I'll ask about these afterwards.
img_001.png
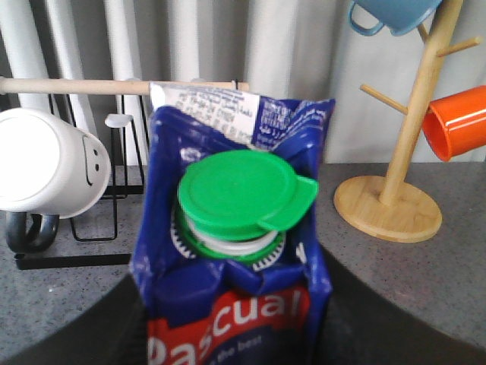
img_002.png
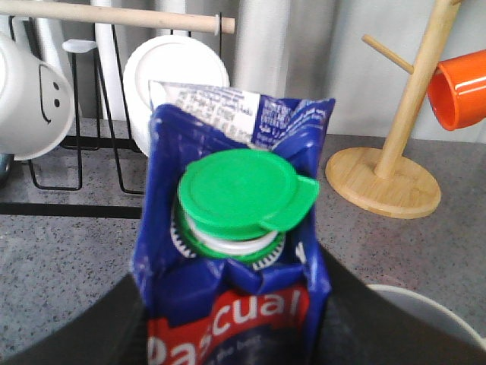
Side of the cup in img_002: right.
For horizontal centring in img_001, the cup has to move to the left.
